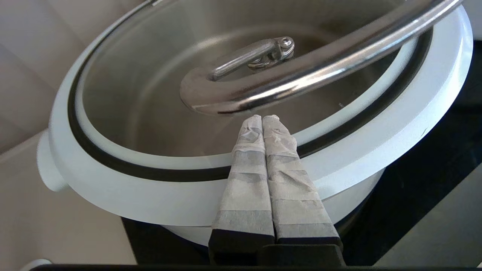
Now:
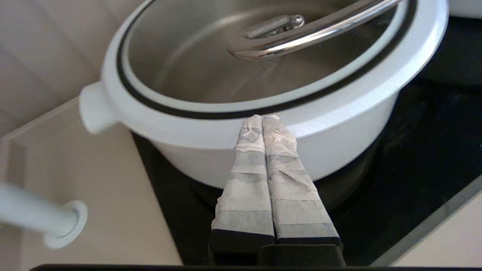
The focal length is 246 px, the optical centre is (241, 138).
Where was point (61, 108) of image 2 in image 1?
[25, 143]
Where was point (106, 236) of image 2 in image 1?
out of view
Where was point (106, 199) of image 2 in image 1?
[74, 258]
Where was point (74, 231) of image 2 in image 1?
out of view
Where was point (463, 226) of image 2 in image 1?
out of view
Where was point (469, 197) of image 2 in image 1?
out of view
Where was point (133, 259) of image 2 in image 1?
out of view
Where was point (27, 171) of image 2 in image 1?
out of view
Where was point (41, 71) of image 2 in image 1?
out of view
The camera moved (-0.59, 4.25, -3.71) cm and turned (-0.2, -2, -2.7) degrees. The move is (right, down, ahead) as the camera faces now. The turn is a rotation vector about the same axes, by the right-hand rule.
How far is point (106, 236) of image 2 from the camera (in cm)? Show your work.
In image 1: out of view, so can't triangulate
Depth: about 27.0 cm
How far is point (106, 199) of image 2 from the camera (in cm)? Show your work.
In image 1: (74, 258)
Lens distortion: small
Corrected for the turn = (74, 258) rotated by (0.2, 2, 2.7) degrees = (81, 247)
Shift in y = 247 - 199 = 48 px
Pixels from centre = 247 - 138 = 109 px
Depth = (focal length * move down - pixels from centre * move ahead) / shift = (246 * 4.25 - 109 * (-3.71)) / 48 = (1045.5 - (-404.39)) / 48 = 1449.89 / 48 = 30.2 cm
